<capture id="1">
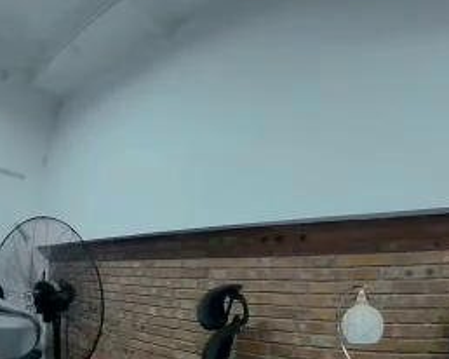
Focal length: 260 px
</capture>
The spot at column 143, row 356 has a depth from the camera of 1.4 m.
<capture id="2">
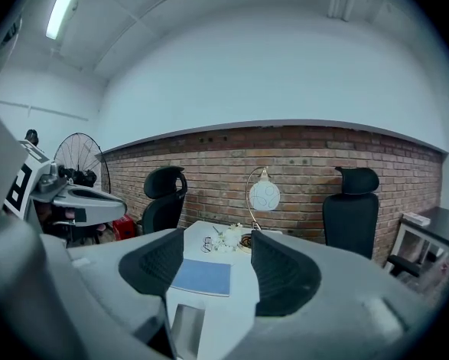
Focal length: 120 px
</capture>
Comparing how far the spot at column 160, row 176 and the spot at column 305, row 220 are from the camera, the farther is the spot at column 305, row 220.
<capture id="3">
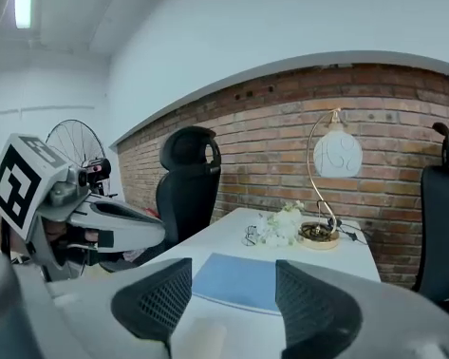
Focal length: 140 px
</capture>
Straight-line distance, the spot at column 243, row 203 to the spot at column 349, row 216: 0.6 m.
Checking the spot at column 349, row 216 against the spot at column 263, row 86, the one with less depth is the spot at column 349, row 216.
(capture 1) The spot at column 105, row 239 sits 1.7 m from the camera.
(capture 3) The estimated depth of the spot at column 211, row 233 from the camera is 0.5 m.
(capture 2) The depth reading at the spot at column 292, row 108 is 0.5 m.
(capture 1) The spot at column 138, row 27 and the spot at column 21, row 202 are 2.0 m apart.
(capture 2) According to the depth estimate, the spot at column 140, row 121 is 0.9 m from the camera.
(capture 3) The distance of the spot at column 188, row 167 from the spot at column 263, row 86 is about 0.6 m.
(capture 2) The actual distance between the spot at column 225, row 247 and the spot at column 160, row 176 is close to 0.5 m.
